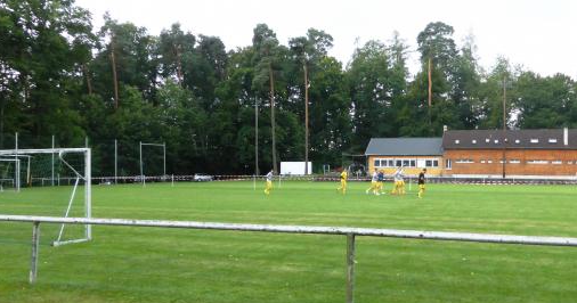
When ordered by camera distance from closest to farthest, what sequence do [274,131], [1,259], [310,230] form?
[310,230] → [1,259] → [274,131]

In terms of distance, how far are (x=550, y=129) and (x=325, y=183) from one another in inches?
1617

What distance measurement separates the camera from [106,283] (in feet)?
27.8

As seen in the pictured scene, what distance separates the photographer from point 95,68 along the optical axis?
7303 centimetres

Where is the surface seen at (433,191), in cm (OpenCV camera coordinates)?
(982, 273, 3762)

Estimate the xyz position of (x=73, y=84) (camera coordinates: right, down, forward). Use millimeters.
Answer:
(-22777, -7080, 59726)

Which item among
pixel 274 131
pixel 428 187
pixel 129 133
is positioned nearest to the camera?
pixel 428 187

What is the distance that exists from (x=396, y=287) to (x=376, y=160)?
2784 inches

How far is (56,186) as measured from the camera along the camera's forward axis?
114 ft

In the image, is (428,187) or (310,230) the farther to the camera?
(428,187)

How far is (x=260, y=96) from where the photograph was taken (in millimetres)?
78985

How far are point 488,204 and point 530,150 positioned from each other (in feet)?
168

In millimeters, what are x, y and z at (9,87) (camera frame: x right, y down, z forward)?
(-25109, -5813, 50891)

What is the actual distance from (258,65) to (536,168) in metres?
38.8

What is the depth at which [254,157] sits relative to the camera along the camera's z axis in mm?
77714

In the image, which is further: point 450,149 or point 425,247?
point 450,149

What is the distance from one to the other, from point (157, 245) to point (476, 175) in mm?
66502

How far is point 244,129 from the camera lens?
76738mm

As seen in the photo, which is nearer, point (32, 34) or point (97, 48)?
point (32, 34)

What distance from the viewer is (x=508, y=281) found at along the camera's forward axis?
8548 mm

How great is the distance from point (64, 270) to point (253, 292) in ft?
12.1

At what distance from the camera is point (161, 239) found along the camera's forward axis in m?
13.0

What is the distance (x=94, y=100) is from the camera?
65.2 m
